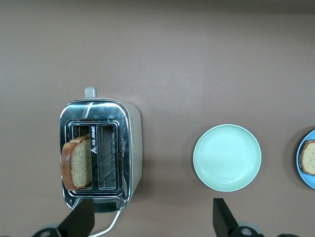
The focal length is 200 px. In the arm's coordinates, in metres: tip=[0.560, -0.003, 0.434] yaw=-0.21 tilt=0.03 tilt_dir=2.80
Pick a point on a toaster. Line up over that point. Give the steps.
Toaster: at (132, 150)
Where the gripper would land: (168, 134)
Offset right in the image: about -0.074 m
Offset up in the image: about -0.010 m
Image right, in the arm's axes = (cos(yaw), sin(yaw)) = (cos(-0.21), sin(-0.21)) = (0.978, -0.208)
Image up, in the arm's axes = (-sin(yaw), cos(yaw)) = (0.208, 0.978)
Move = offset right * image right + offset up * image up = -0.074 * (0.978, -0.208) + (-0.010) * (0.208, 0.978) = (-0.074, 0.006) m
Goal = tip + move = (0.560, -0.003) + (-0.074, 0.006) = (0.486, 0.003) m
Length of the move = sqrt((-0.074)^2 + 0.006^2) = 0.074 m
Already lined up (within 0.02 m)? 0.074 >= 0.02, so no
